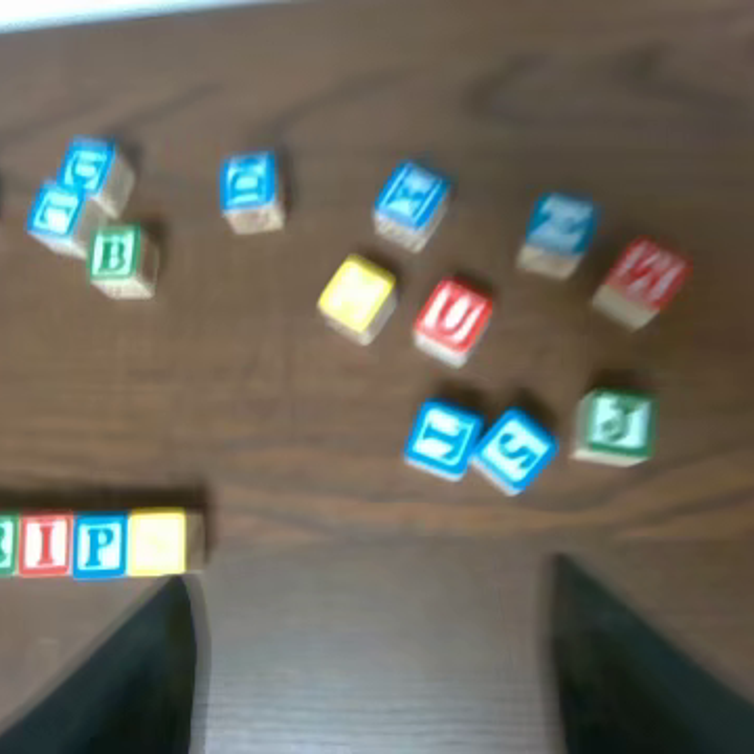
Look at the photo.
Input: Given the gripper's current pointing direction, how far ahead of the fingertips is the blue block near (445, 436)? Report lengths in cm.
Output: Looks like 22.2 centimetres.
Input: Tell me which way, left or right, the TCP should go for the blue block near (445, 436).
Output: For the blue block near (445, 436), it's right.
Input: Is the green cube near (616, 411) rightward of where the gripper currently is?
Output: yep
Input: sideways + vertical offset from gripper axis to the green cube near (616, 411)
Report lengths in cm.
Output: To center the green cube near (616, 411) on the tool axis, the gripper moves 12.7 centimetres to the right and 8.2 centimetres down.
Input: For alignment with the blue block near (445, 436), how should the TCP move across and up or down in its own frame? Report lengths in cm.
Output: The alignment correction needed for the blue block near (445, 436) in gripper coordinates is 4.5 centimetres to the right and 9.7 centimetres down.
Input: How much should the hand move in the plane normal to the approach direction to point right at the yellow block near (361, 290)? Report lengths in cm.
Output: Go 0.3 centimetres to the right and 3.8 centimetres down.
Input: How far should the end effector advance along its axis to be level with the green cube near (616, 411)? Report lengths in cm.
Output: Still 22.0 centimetres.
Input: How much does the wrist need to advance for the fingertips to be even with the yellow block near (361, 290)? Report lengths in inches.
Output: Approximately 10.8 inches.
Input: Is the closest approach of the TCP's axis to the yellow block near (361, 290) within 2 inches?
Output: yep
